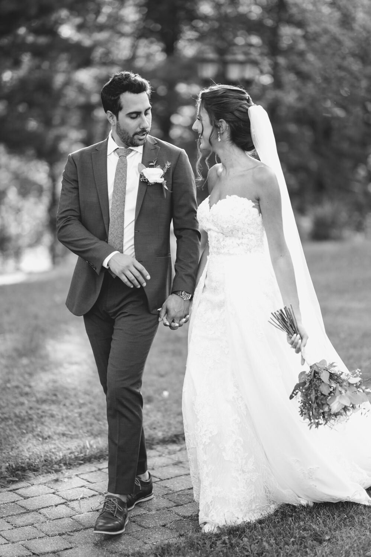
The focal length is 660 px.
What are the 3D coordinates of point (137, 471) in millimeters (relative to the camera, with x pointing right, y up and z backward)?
(-297, -1192, -4082)

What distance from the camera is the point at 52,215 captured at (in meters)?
22.5

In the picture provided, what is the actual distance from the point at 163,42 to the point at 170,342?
12021mm

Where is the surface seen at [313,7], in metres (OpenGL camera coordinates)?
(3.18, 6.70, -16.38)

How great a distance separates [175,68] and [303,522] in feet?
45.7

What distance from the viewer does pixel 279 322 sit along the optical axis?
3588 mm

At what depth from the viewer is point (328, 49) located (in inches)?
635

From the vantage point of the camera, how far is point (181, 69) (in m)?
16.1

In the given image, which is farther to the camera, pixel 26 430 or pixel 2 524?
pixel 26 430

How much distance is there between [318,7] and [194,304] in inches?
574

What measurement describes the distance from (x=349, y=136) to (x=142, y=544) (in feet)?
55.8

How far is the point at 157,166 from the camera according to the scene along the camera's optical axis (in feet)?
12.7

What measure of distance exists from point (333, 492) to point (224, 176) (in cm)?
192

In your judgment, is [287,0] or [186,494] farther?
[287,0]

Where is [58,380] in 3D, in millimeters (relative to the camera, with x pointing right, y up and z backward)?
(-1278, -1026, -6676)

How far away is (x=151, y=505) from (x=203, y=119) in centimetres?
232

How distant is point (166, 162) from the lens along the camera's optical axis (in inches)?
153

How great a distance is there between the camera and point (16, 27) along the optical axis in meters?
15.2

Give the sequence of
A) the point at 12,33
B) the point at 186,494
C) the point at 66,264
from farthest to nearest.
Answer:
the point at 66,264 → the point at 12,33 → the point at 186,494

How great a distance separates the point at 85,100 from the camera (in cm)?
1814

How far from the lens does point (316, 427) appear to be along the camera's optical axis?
11.0 ft

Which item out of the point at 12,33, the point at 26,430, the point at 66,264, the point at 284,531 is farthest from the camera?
the point at 66,264
